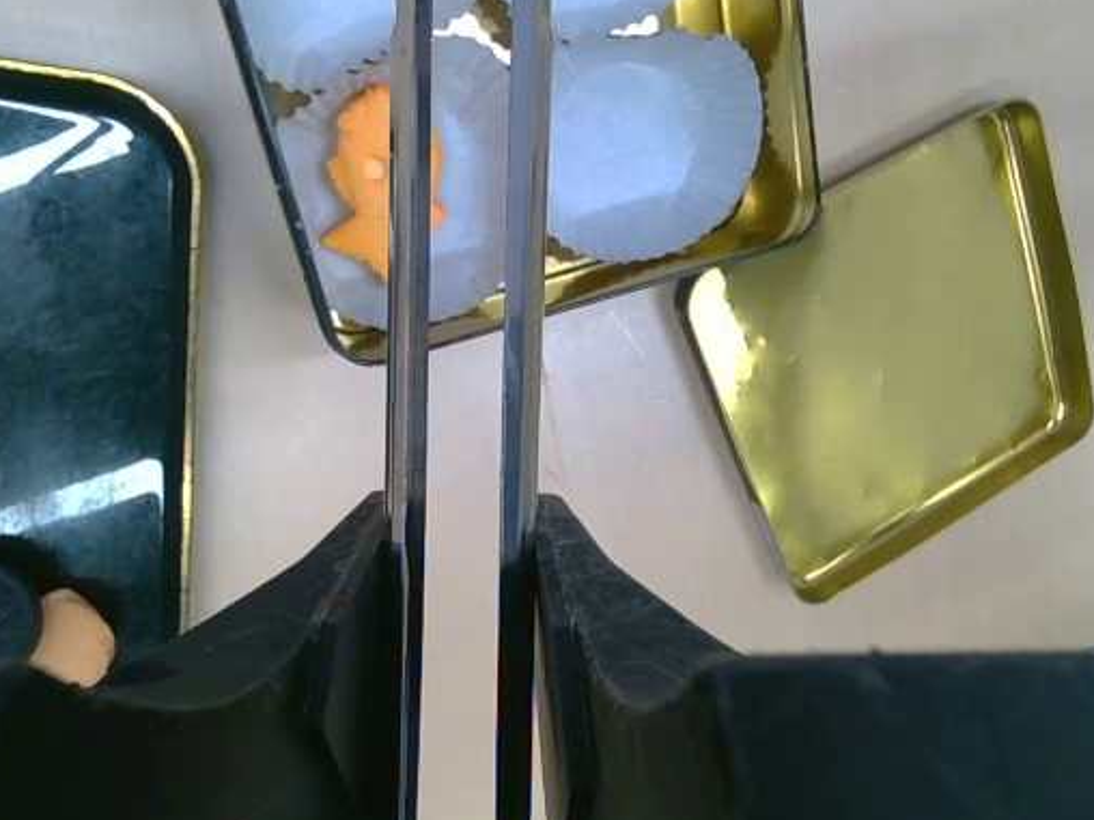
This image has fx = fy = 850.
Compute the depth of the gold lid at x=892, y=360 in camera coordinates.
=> 0.375 metres
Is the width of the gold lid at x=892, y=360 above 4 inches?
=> Yes
